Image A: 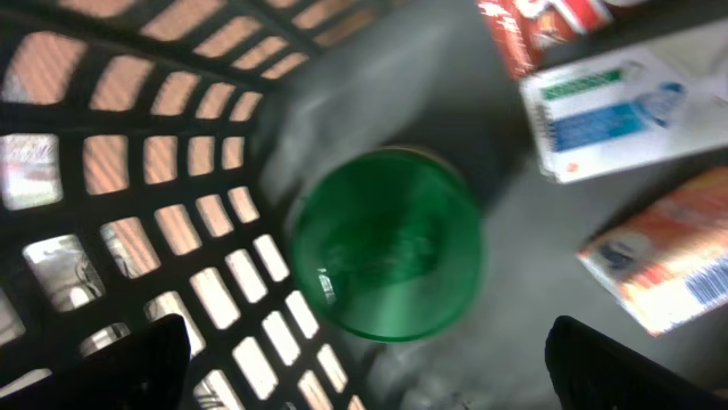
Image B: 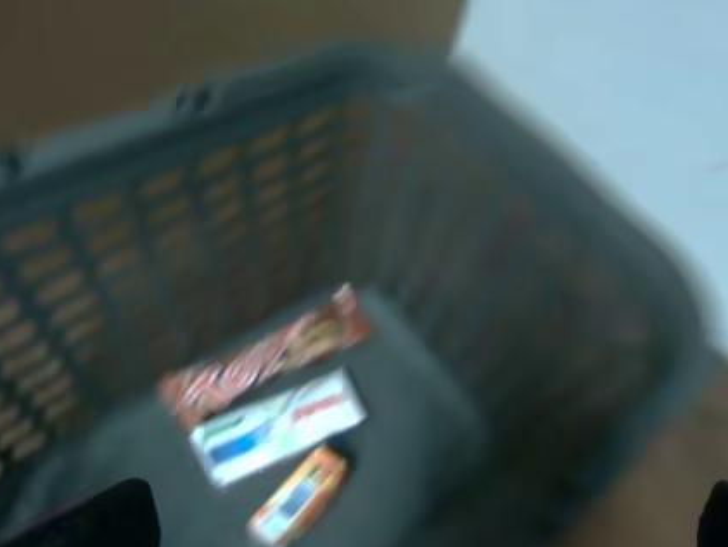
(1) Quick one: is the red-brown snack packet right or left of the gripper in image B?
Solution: left
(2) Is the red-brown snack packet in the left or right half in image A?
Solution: right
